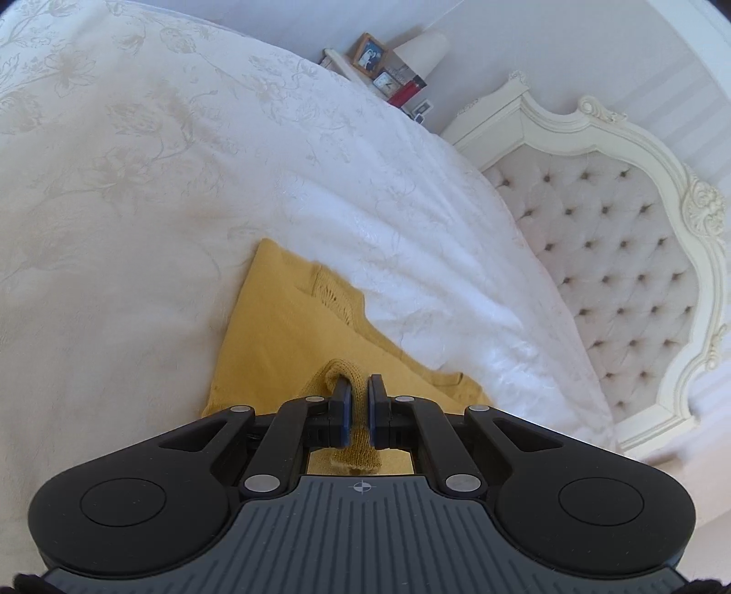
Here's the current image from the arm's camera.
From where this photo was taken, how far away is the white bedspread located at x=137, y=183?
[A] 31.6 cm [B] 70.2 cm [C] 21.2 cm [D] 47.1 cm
C
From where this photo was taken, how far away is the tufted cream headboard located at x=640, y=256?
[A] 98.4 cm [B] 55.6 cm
A
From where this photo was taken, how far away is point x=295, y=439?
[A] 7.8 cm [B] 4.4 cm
A
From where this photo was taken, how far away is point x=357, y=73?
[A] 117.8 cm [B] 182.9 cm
A
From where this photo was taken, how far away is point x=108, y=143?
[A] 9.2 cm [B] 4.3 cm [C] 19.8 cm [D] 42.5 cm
C
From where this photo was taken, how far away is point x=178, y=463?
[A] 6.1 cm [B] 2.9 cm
A
